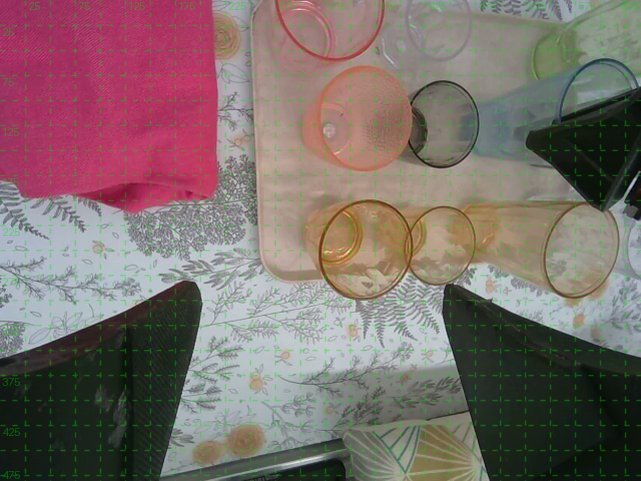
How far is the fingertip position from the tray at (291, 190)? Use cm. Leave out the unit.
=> 24.9
